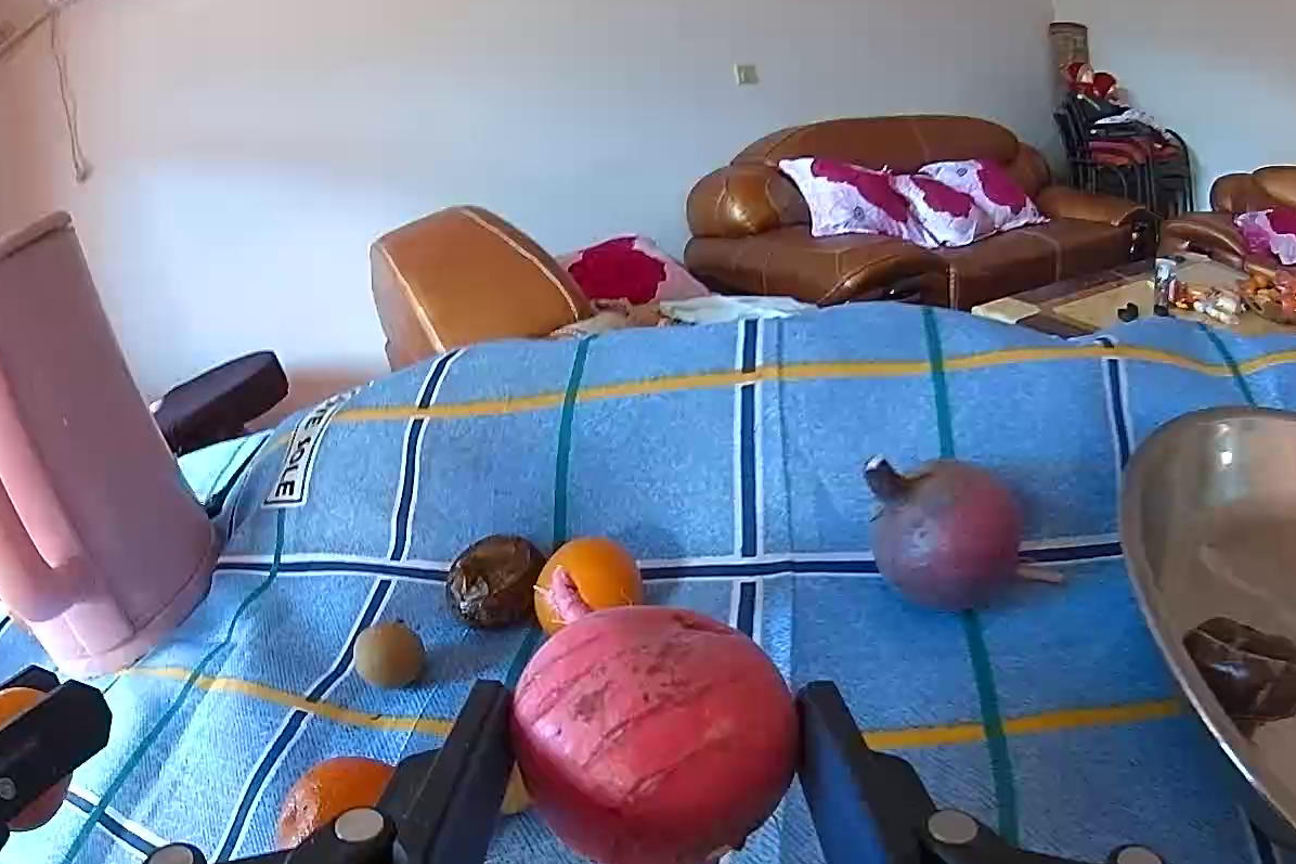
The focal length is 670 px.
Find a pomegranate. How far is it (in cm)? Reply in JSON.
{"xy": [651, 724], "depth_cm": 9.5}
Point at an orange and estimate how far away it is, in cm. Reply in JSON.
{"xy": [345, 783], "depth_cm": 14.6}
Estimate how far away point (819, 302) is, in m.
1.844
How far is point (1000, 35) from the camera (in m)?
2.604
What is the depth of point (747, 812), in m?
0.096
